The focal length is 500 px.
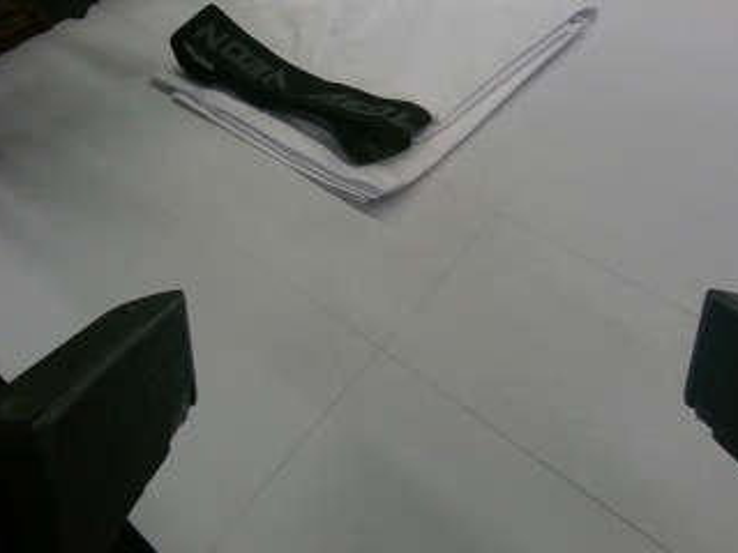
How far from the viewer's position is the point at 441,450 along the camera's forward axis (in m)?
0.19

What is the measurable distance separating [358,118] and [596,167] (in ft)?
0.41

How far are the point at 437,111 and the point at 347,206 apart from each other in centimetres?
7.9

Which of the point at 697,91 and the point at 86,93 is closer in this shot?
the point at 697,91

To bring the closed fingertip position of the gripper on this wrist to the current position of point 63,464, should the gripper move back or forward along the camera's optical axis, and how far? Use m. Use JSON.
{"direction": "back", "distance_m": 0.052}

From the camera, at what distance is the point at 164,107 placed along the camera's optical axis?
1.023 feet

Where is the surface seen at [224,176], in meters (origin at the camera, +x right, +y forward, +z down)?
(-0.078, 0.275, -0.055)

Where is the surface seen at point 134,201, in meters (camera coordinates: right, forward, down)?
(-0.124, 0.271, -0.040)

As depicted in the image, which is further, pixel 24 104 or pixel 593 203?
pixel 24 104

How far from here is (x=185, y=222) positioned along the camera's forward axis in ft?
0.85

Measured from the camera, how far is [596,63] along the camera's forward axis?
30.2cm

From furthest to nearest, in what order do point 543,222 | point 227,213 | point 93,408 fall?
1. point 227,213
2. point 543,222
3. point 93,408

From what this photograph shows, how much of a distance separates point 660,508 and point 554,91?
0.23 meters

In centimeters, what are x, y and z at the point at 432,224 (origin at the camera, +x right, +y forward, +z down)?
(3.2, 24.6, -2.6)

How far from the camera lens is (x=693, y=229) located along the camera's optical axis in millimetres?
231

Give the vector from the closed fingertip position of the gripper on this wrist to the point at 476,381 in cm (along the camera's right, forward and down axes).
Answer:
(3.0, 8.9, 3.6)

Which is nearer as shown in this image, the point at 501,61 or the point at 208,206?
the point at 208,206

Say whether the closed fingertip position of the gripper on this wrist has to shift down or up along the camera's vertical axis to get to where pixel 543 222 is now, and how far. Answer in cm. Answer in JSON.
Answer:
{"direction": "up", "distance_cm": 3.3}

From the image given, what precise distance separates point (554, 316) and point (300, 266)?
0.12 m

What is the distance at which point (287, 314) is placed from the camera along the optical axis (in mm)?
226

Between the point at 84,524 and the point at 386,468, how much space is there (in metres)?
0.14

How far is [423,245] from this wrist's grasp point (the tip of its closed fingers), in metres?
0.13

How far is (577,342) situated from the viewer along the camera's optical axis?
206mm

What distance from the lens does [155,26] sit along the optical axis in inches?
14.28

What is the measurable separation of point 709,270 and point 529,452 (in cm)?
12.1

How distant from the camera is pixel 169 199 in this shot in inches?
10.63

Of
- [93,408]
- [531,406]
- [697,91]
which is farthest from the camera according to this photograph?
[697,91]
